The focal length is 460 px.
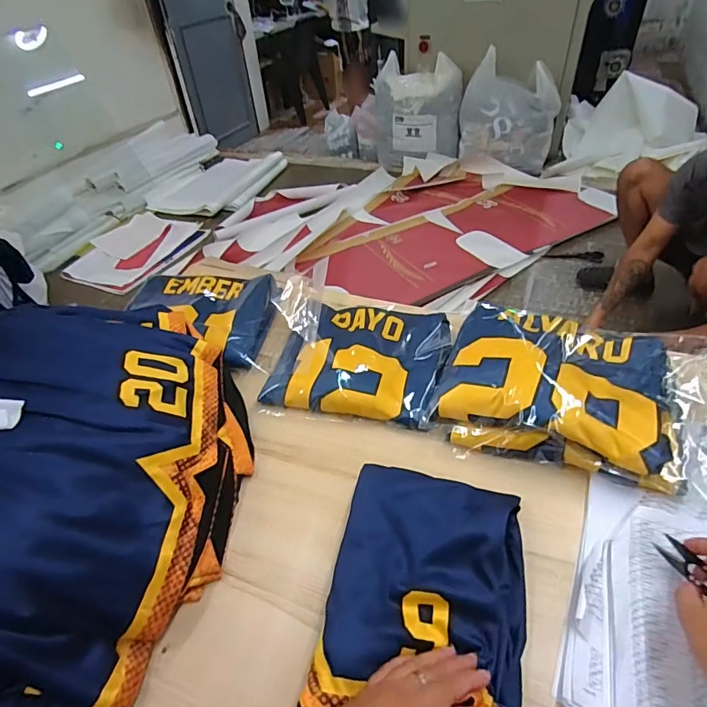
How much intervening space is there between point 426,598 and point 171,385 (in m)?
0.366

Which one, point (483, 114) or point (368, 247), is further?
point (483, 114)

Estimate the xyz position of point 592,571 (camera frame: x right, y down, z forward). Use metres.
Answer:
(0.230, 0.210, 0.439)

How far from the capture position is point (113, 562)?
41.1cm

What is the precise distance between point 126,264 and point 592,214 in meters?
2.436

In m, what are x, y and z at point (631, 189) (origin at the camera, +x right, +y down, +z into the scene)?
(0.977, -0.576, 1.606)

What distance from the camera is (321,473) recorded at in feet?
1.836

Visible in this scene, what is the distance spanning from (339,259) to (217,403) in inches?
63.20

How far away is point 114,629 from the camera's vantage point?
41.1 cm

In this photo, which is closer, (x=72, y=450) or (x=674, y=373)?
(x=72, y=450)

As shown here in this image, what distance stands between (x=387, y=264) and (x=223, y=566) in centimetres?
174.9

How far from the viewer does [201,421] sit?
1.788 feet

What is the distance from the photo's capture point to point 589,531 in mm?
465

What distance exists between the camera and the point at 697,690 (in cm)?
37.0

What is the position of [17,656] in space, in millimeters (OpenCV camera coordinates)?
(-275, 248, 374)

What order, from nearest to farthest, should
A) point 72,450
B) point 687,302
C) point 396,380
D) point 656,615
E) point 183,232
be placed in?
point 656,615
point 72,450
point 396,380
point 687,302
point 183,232

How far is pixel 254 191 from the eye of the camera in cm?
267.2

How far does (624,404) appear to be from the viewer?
0.498 metres

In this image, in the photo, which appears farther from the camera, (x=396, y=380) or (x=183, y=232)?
(x=183, y=232)

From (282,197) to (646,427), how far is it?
253.5cm

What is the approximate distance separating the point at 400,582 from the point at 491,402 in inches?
8.62

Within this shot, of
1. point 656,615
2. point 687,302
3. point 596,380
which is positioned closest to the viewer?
point 656,615

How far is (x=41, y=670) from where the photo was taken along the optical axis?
0.384 m
